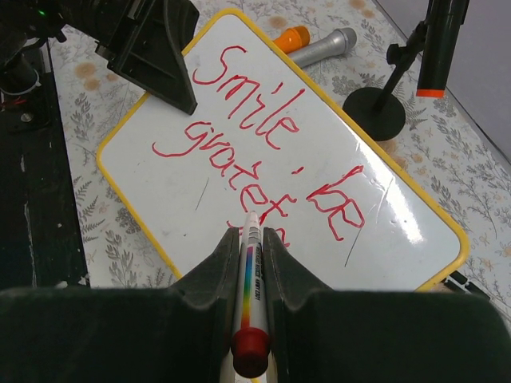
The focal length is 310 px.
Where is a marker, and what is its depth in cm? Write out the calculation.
Location: (295, 37)
Edges: (287, 29), (297, 49)
Span in pixels = √((297 − 287)² + (49 − 29)²) = 22 px
True span ≈ 4.4 cm
Distance from the camera = focal length × true span ÷ span in pixels = 310 × 4.4 ÷ 22 = 62.0 cm
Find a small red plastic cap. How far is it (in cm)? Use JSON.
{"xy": [251, 342], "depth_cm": 7.7}
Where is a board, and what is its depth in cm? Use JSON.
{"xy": [267, 145], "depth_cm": 27.4}
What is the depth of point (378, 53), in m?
0.652
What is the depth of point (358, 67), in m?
0.632
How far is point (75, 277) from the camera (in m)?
0.437
